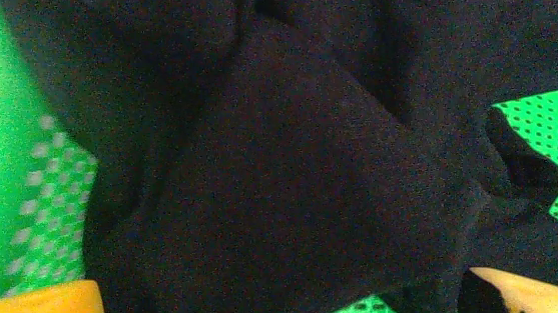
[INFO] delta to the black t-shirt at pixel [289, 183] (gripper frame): right by 2mm, then up by 25mm, then forward by 8mm
